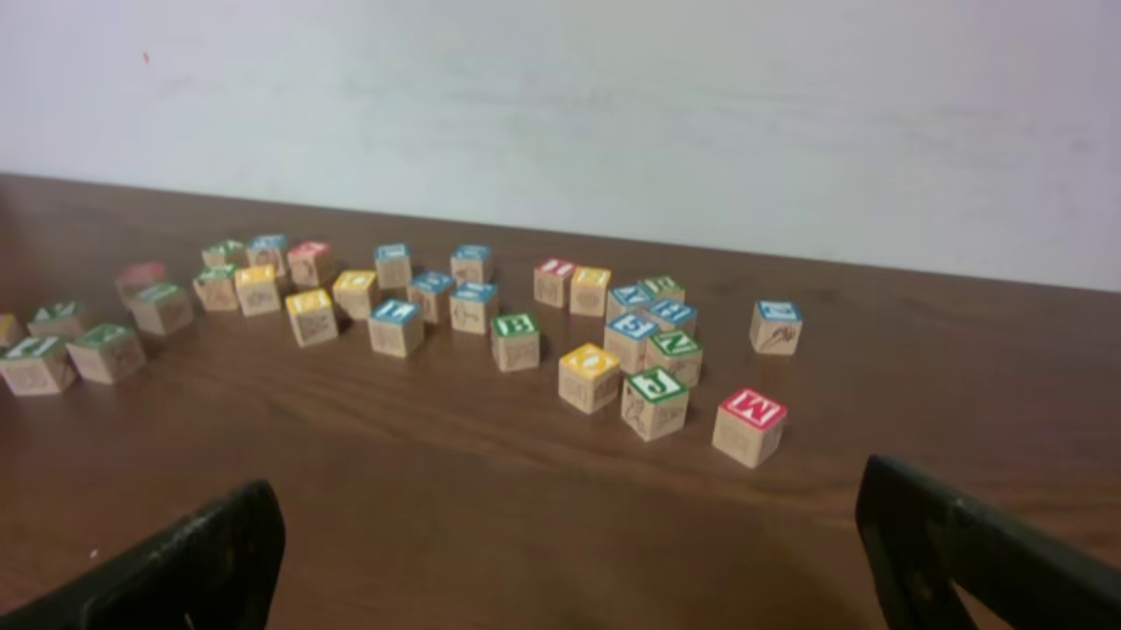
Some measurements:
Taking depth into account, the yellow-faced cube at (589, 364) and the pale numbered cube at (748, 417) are 10 cm apart.
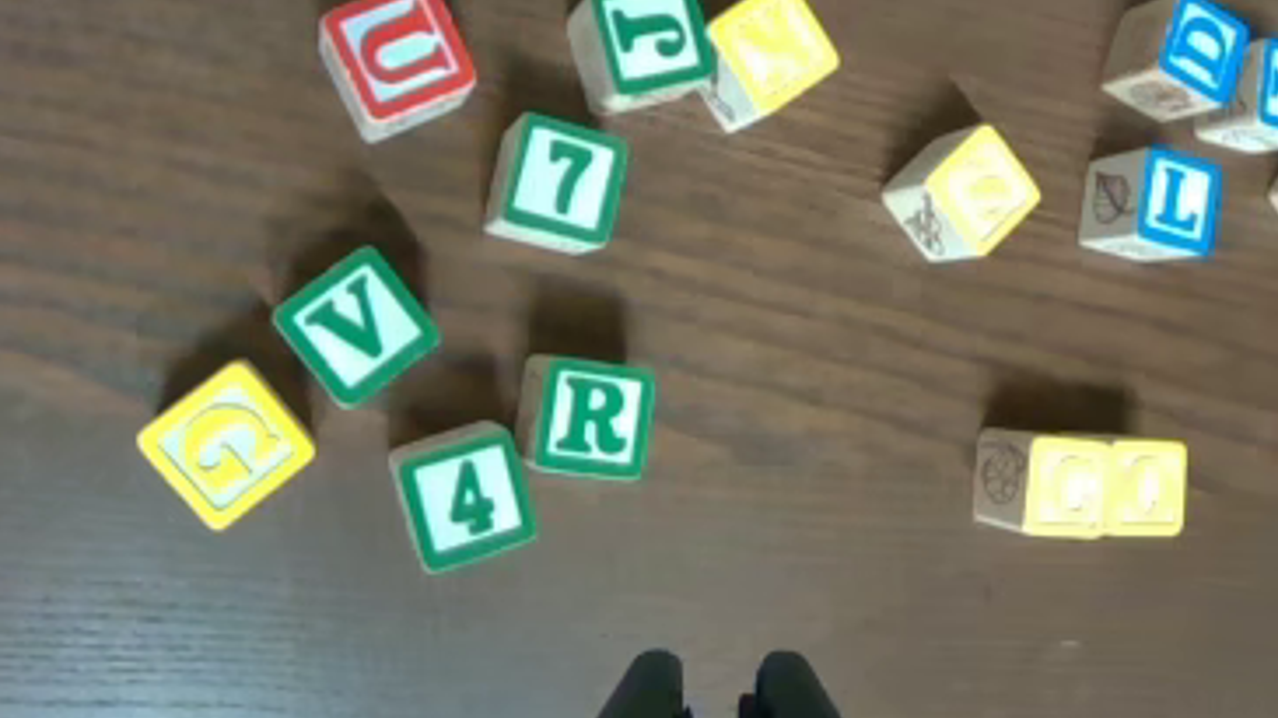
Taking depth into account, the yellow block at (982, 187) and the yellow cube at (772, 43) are 8 cm apart.
